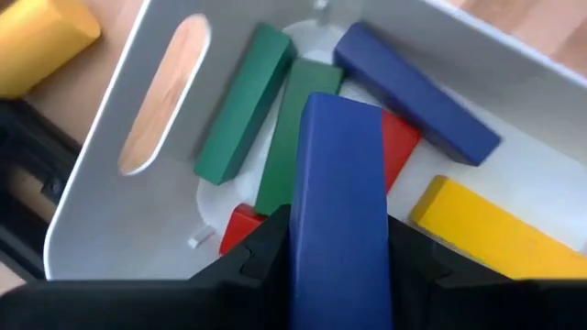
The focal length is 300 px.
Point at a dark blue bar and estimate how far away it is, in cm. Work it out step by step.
Position in the image: (417, 92)
Endpoints: (343, 37), (485, 158)
Size in the image = √((485 − 343)² + (158 − 37)²) = 187 px
Actual size ≈ 7.4 cm
Depth = focal length × actual size ÷ size in the image = 300 × 7.4 ÷ 187 = 11.9 cm
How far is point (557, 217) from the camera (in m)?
0.140
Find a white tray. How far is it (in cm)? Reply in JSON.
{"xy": [111, 211], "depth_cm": 10.2}
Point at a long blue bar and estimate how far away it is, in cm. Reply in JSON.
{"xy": [338, 193], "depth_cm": 7.9}
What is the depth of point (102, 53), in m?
0.165
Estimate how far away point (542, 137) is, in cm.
13.3
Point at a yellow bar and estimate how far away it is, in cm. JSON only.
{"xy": [491, 230], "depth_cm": 12.4}
